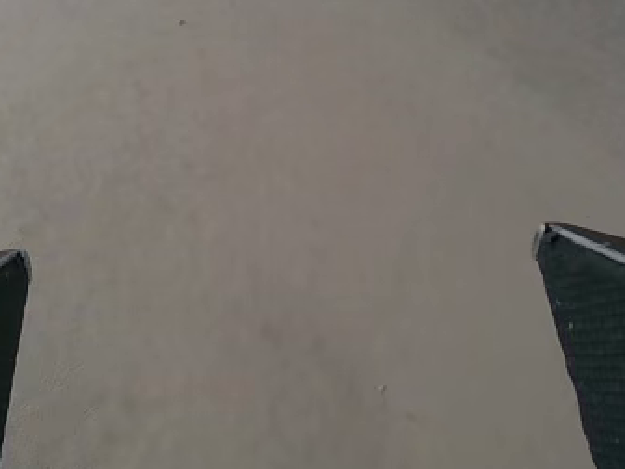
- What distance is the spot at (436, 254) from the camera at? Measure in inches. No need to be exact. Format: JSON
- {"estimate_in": 7}
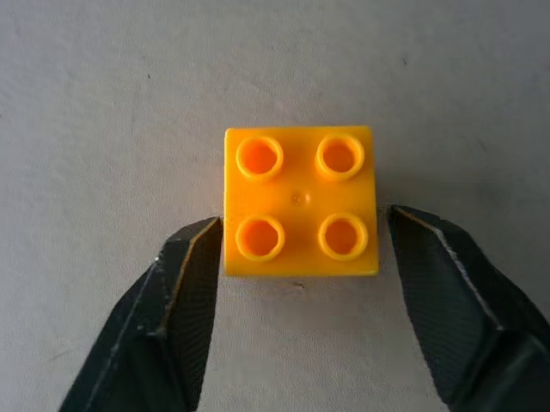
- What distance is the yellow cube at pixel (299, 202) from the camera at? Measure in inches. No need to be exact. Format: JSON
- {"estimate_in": 3}
